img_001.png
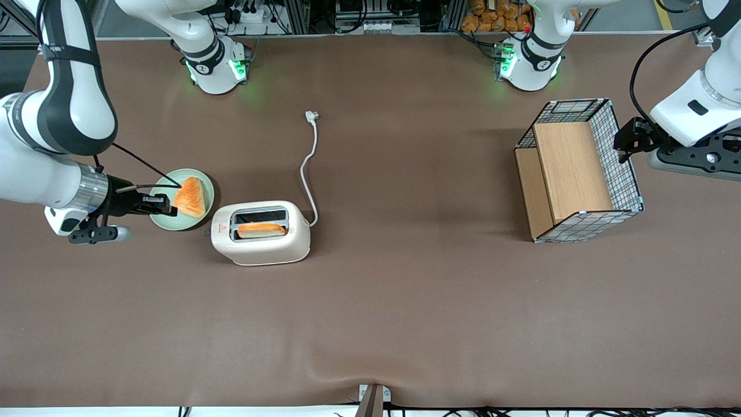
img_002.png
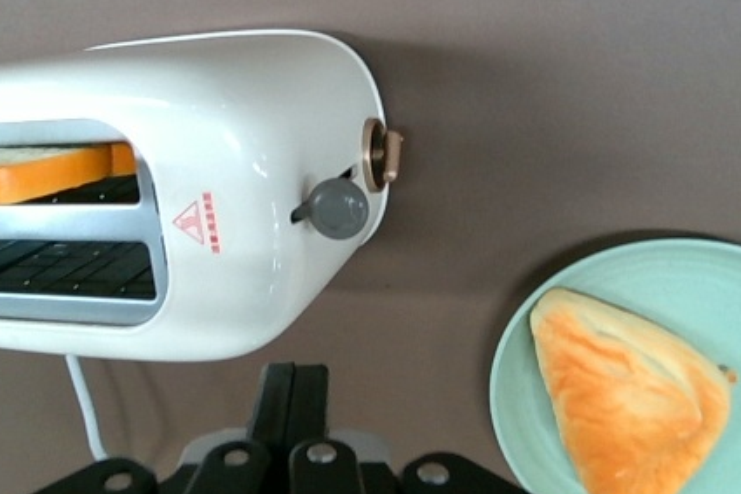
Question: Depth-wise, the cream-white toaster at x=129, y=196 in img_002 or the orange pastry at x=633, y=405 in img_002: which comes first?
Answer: the cream-white toaster

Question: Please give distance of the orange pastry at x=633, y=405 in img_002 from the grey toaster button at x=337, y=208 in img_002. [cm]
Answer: 19.8 cm

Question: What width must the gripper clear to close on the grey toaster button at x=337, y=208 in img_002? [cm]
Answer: 2.4 cm

